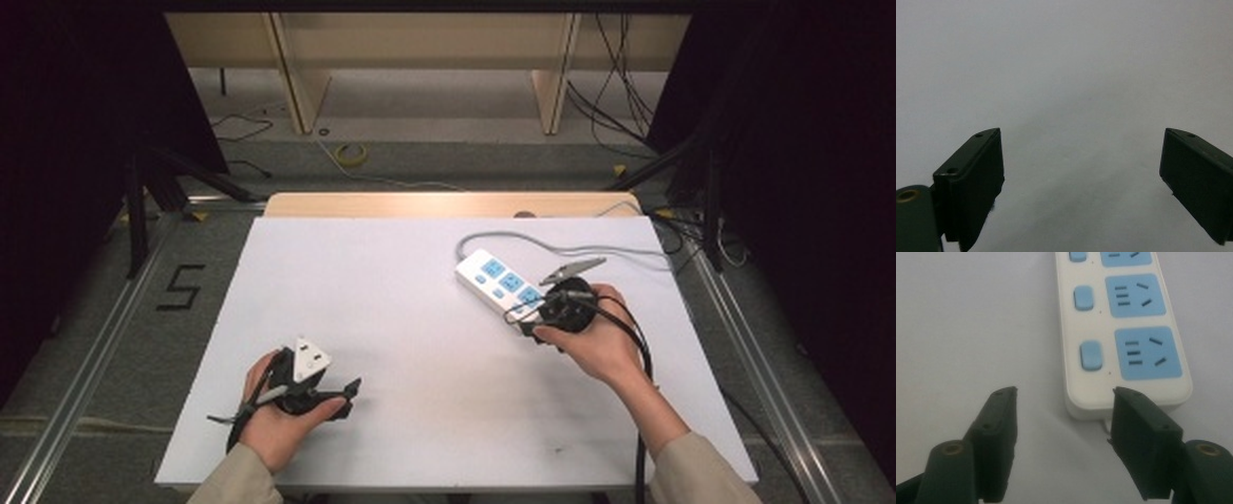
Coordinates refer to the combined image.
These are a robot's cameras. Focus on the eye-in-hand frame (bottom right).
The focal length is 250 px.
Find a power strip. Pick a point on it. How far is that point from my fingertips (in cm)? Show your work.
Where the fingertips would meet: at (1063, 403), depth ≈ 11.2 cm
Power strip: at (1122, 326), depth ≈ 15.4 cm
Forward = object depth - fingertip depth = 15.4 - 11.2 = 4.2 cm
Right of the fingertips ≈ 4.0 cm
Down from the fingertips ≈ -4.6 cm
Total distance = √(forward² + right² + down²) = √(4.2² + 4.0² + (-4.6)²) = 7.4 cm
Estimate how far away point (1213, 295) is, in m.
0.193
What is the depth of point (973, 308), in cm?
20.0
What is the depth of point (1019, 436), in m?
0.161
